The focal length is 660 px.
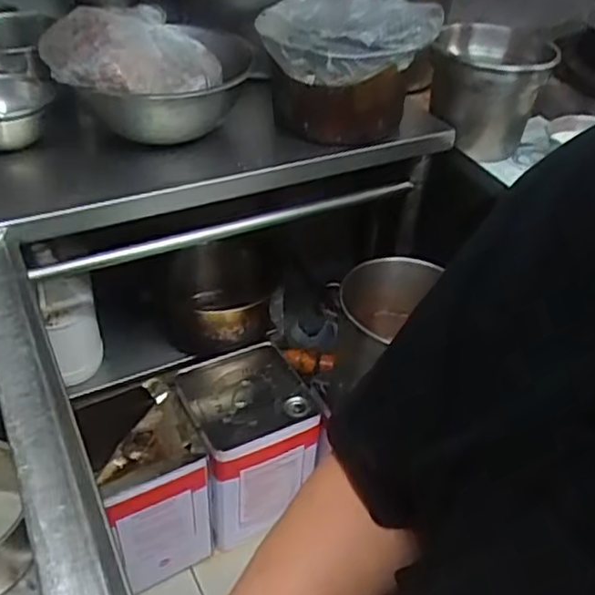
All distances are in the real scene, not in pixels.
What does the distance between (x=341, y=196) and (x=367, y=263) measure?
136 mm

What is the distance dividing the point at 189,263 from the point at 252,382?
332mm

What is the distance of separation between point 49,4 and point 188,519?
3.771ft

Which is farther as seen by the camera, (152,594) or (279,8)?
(152,594)

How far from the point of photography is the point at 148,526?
123.7 cm

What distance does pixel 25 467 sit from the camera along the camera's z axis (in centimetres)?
61.7

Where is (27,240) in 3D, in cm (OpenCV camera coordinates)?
(-37.1, -7.9, 91.1)

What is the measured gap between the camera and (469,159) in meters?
1.258

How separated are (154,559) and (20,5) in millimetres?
1186

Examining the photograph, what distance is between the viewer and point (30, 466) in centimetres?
61.8

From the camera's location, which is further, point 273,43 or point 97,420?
point 97,420

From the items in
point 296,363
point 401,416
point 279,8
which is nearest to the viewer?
point 401,416

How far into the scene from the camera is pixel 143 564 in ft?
4.240

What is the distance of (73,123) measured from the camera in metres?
1.010

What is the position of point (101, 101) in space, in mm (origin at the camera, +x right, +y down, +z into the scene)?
(-287, -287, 970)

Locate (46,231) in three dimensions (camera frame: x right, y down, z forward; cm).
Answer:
(-34.9, -9.1, 92.4)

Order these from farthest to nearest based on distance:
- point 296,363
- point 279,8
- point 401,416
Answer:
point 296,363
point 279,8
point 401,416

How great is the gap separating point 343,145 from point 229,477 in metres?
0.670

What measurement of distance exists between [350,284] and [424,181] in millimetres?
252

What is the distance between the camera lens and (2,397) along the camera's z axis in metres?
0.684

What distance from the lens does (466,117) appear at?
1.206 meters

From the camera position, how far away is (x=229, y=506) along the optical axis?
4.407 ft

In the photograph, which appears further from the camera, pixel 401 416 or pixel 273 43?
pixel 273 43
